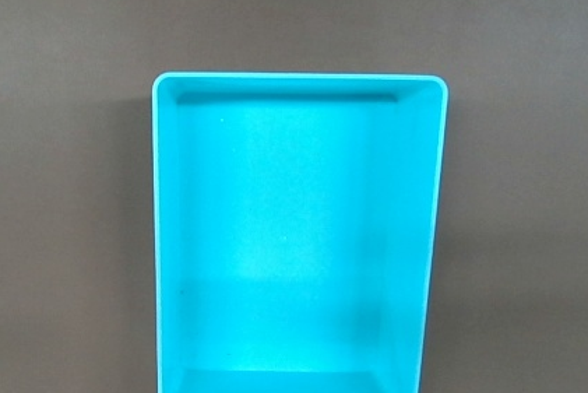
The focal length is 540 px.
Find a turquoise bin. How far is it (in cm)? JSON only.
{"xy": [296, 179], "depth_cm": 53.3}
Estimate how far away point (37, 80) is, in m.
0.521
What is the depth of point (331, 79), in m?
0.436
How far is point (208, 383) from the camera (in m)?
0.553
